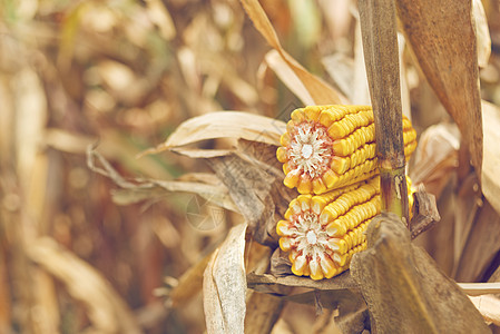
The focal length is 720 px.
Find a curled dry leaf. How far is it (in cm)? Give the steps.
Location: (156, 185)
Edges: (88, 166), (233, 202)
Apparent span = √((233 − 88)² + (202 − 166)²) = 149 px
Actual span ≈ 8.5 cm
Distance = focal length × actual span / apparent span = 720 × 8.5 / 149 = 41.1 cm
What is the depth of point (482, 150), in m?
0.368
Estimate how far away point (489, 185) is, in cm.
36.1
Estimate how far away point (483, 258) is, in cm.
38.2
